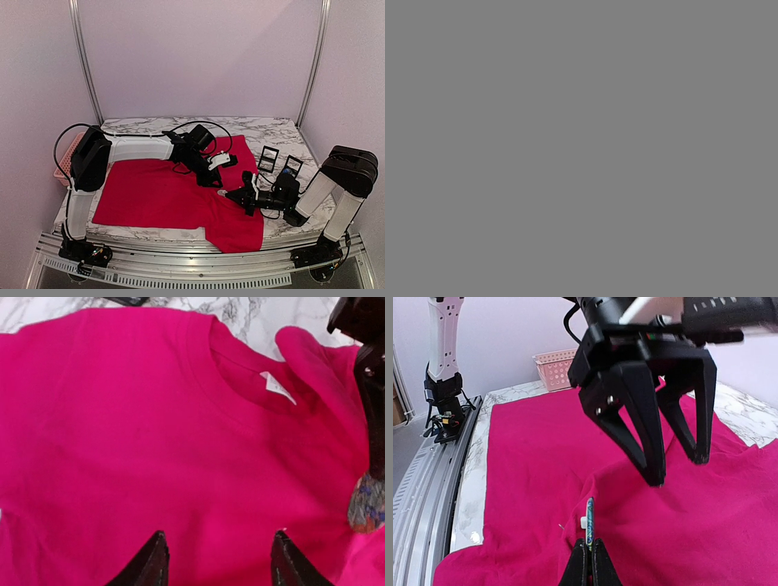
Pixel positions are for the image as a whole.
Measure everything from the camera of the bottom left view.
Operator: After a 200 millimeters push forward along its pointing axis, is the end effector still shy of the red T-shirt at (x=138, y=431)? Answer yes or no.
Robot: No
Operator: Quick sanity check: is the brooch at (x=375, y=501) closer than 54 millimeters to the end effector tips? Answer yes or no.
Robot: No
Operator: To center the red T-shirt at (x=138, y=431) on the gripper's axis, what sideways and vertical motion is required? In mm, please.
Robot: 65 millimeters left, 4 millimeters up
